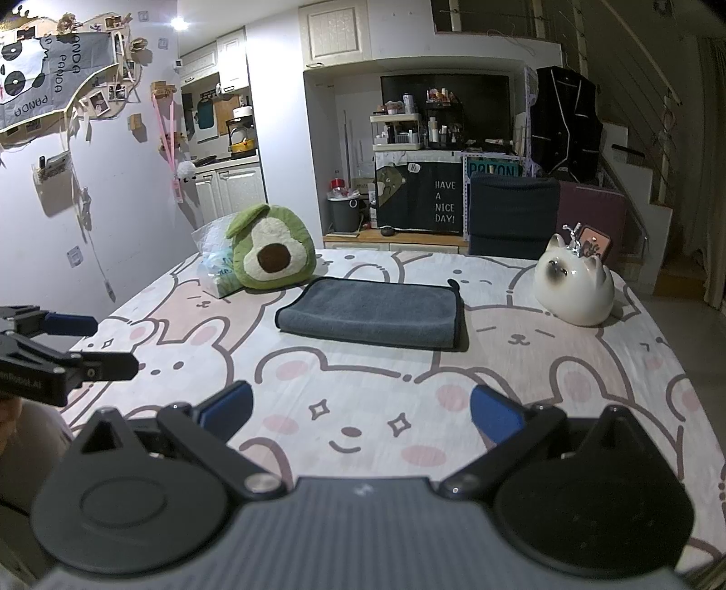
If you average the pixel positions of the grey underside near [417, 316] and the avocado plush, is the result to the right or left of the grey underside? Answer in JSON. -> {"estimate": "left"}
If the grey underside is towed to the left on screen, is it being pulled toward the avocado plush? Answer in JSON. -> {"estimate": "yes"}
